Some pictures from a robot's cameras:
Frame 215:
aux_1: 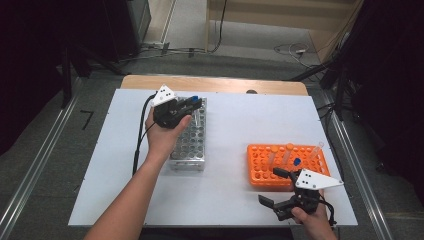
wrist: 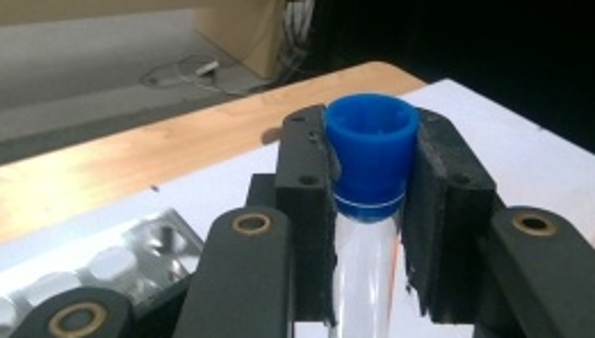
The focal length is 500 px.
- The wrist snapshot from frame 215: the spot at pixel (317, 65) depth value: 5.1 feet
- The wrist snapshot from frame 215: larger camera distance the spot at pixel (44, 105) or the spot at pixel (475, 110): the spot at pixel (44, 105)
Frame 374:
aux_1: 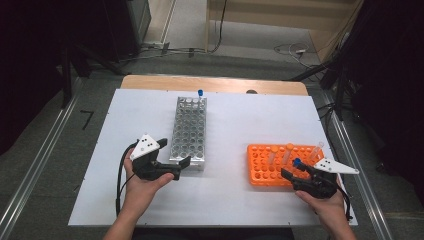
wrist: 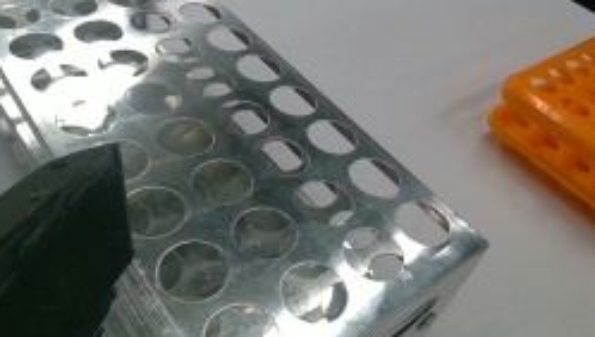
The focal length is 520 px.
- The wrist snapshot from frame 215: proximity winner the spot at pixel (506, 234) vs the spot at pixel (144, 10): the spot at pixel (506, 234)
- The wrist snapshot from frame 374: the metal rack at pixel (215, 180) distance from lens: 0.5 feet
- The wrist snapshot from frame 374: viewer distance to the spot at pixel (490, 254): 0.9 feet
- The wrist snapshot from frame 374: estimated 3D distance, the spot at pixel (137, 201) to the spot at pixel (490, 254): 0.6 feet
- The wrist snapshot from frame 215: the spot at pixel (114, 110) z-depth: 5.5 feet
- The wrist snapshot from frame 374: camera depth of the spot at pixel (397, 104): 1.1 feet
